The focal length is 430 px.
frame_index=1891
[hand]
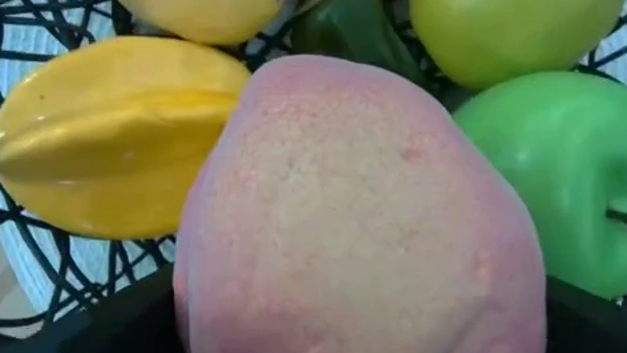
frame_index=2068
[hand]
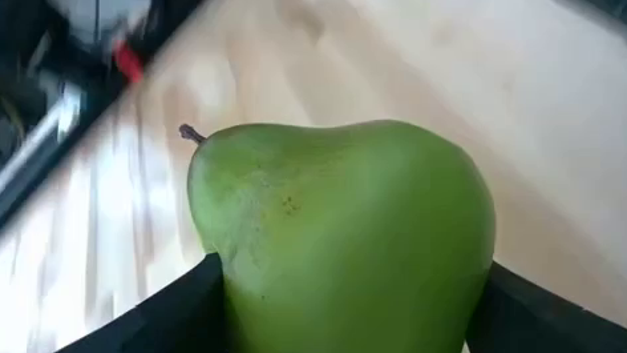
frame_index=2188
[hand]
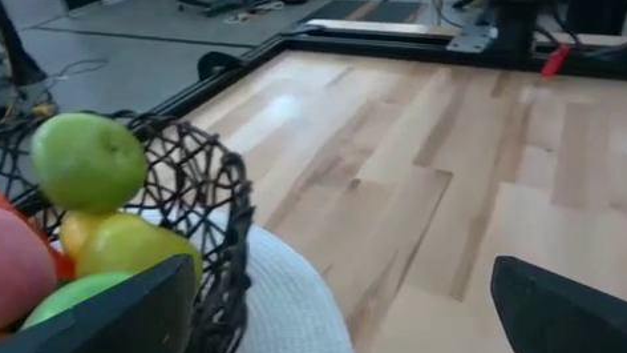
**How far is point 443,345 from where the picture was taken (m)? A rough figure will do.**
The depth of point 443,345 is 0.29 meters.

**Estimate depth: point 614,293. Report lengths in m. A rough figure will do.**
Point 614,293 has a depth from the camera of 0.31 meters.

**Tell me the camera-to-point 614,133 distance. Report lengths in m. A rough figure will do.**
From the lens, point 614,133 is about 0.49 meters away.

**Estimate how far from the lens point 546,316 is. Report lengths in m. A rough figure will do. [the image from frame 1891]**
Point 546,316 sits 0.08 meters from the camera.

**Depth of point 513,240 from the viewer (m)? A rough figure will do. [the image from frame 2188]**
Point 513,240 is at a depth of 0.36 meters.

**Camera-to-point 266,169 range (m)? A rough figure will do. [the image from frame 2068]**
The estimated depth of point 266,169 from the camera is 0.10 meters.

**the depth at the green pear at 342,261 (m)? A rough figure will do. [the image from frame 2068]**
The z-distance from the camera to the green pear at 342,261 is 0.08 meters.

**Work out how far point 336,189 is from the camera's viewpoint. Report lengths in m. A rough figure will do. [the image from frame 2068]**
The camera is separated from point 336,189 by 0.09 meters.

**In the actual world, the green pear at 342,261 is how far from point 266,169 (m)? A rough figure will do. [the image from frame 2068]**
Going straight from the green pear at 342,261 to point 266,169 covers 0.03 meters.

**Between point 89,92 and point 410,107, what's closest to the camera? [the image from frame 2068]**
Checking point 89,92 against point 410,107, the one with less depth is point 410,107.

